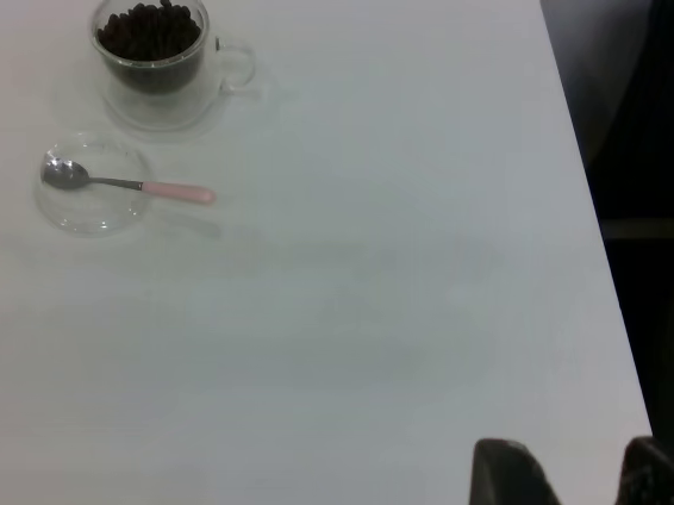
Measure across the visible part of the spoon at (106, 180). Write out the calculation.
True span ≈ 13.3 cm
Endpoints: (42, 170), (214, 199)
Span in pixels = √((214 - 42)² + (199 - 170)²) = 174 px
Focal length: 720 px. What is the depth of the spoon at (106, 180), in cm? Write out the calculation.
Distance = focal length · true span / span in pixels = 720 · 13.3 / 174 = 55.0 cm
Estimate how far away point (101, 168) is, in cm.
55.9
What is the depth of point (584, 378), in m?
0.490
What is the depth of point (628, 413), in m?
0.479
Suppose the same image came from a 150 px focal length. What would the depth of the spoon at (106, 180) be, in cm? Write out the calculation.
Distance = focal length · true span / span in pixels = 150 · 13.3 / 174 = 11.5 cm
